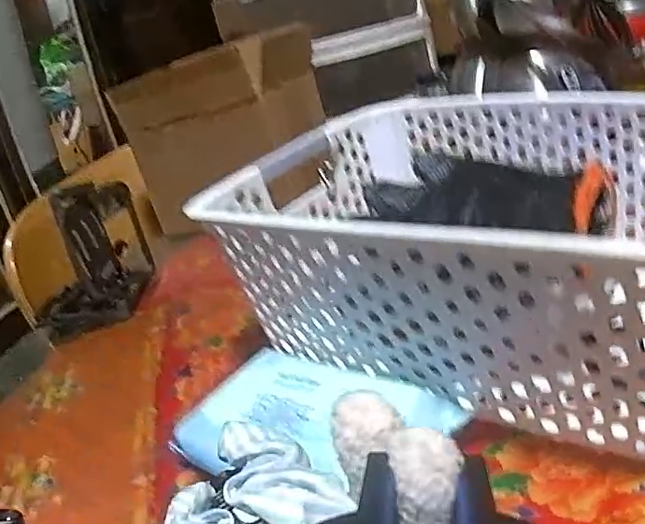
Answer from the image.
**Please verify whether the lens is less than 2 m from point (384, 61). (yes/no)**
Yes

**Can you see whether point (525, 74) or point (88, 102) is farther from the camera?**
point (88, 102)

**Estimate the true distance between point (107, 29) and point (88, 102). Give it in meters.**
0.843

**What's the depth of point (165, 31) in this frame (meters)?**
1.226

